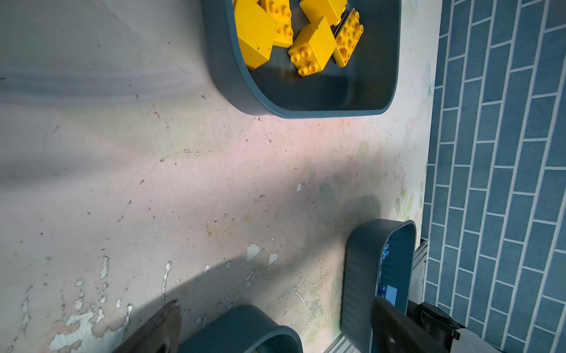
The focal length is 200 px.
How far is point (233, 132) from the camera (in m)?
0.203
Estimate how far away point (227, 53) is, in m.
0.135
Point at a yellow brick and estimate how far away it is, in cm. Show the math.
Position in the image: (313, 47)
Endpoints: (291, 60), (333, 37)
Size in pixels = sqrt((333 - 291)^2 + (60 - 37)^2) = 48 px
Actual size ≈ 5.3 cm
Depth = focal length * actual size / size in pixels = 200 * 5.3 / 48 = 22.1 cm
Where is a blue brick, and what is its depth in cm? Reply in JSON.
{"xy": [508, 145], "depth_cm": 53.8}
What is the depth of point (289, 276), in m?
0.285
